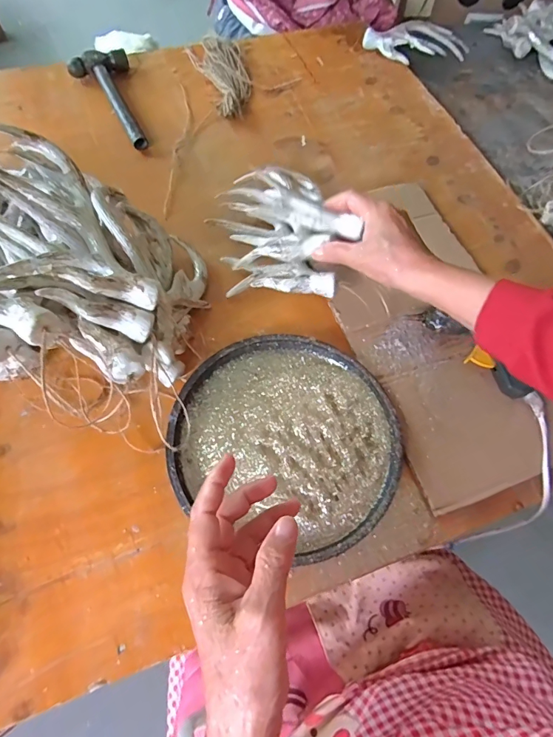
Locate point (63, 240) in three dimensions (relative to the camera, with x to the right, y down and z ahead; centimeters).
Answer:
(-21.4, -12.9, 42.1)

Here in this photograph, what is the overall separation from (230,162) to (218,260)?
19.0cm

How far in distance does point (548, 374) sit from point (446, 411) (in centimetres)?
14.0

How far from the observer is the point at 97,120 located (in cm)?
66.8

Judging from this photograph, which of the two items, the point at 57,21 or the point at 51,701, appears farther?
the point at 57,21

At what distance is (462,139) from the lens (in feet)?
2.25

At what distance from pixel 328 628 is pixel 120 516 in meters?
0.25

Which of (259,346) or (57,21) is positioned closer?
(259,346)

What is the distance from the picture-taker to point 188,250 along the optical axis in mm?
530

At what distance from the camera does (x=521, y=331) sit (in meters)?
0.33

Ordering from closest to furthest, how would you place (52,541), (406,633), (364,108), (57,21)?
1. (52,541)
2. (406,633)
3. (364,108)
4. (57,21)

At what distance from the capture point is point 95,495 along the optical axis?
1.319ft

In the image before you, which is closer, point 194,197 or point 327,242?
point 327,242

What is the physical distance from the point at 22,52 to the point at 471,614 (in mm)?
2643

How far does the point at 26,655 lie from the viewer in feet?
1.13

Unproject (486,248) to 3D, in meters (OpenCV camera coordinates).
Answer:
(0.289, -0.165, 0.574)

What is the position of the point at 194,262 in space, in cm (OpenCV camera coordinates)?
(-10.4, -13.4, 52.9)

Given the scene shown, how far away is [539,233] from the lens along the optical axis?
0.60m

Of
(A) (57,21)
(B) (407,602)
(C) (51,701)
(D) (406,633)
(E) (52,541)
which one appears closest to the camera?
(C) (51,701)

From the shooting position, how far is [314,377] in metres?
0.47

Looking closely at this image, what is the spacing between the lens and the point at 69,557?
1.244ft

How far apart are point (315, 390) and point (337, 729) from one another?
0.990 feet

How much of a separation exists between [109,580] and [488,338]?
39.7cm
